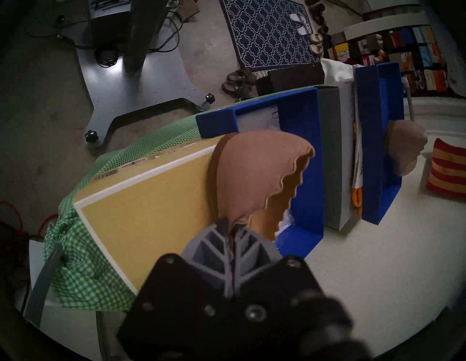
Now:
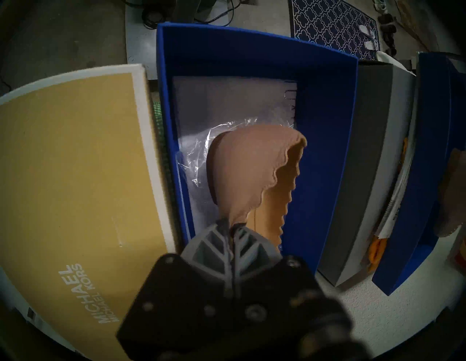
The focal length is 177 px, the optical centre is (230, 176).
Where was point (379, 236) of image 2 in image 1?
[356, 187]
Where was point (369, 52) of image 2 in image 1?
[303, 38]
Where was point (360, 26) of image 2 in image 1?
[290, 15]
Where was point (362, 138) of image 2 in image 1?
[328, 132]
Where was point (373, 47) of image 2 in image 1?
[306, 32]
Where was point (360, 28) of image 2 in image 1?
[291, 17]
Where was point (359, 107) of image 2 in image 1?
[322, 114]
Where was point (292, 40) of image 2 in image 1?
[285, 94]
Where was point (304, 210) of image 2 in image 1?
[303, 186]
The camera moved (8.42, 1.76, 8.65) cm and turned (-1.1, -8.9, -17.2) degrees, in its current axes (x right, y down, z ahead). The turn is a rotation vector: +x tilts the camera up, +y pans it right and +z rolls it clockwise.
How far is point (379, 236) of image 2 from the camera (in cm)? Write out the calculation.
In image 1: (356, 187)
Lens distortion: too large to triangulate
Estimated depth ≈ 18.5 cm
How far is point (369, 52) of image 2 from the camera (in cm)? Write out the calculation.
In image 1: (303, 38)
Lens distortion: too large to triangulate
Estimated depth ≈ 128.3 cm
